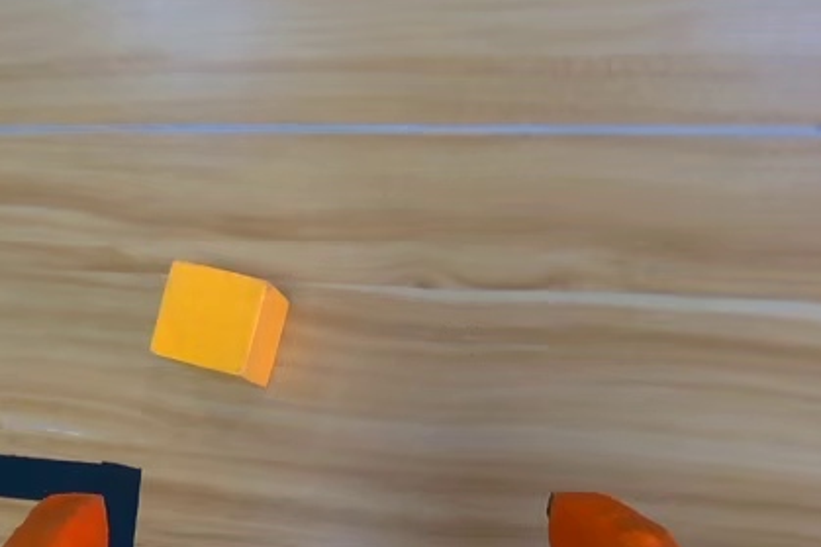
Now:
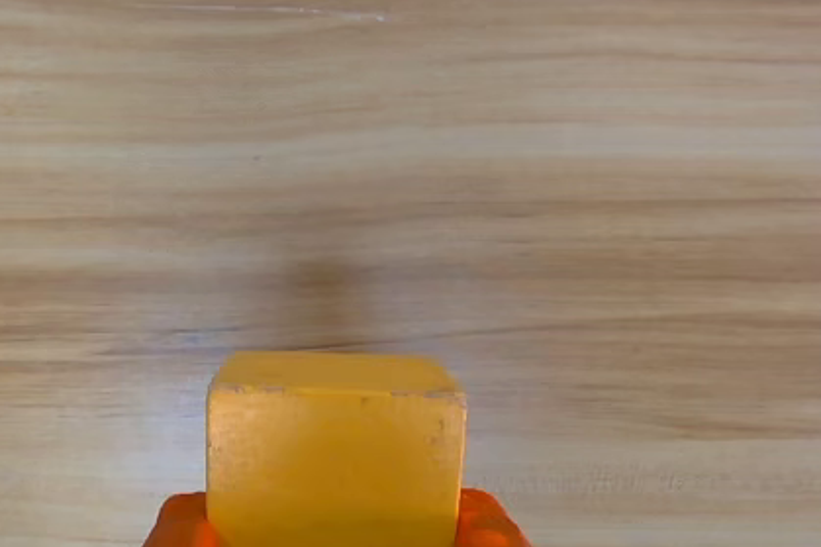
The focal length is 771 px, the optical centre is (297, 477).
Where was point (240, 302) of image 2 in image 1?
[410, 541]
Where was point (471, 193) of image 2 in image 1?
[608, 480]
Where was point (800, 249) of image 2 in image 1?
out of view
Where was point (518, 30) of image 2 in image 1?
[652, 365]
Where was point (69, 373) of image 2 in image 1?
out of view
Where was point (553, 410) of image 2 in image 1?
out of view
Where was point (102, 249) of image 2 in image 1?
[310, 488]
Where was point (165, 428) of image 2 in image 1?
out of view
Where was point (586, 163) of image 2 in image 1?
[708, 467]
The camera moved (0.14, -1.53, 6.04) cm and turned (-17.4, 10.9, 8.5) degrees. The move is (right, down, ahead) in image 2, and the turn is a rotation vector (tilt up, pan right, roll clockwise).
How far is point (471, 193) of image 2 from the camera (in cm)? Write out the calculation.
In image 1: (608, 480)
Lens distortion: small
With the camera's turn undone = (608, 480) rotated by (17.4, -10.9, -8.5) degrees = (439, 209)
Disparity in x = 439 - 471 = -32 px
Pixels from centre = 439 - 297 = 142 px
Depth = (focal length · move right - pixels from centre · move ahead) / disparity = (771 · 0.14 - 142 · 6.04) / (-32) = (107.94 - 857.68) / (-32) = -749.74 / (-32) = 23.4 cm
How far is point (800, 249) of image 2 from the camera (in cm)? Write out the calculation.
In image 1: out of view, so can't triangulate
Depth ≈ 24.8 cm
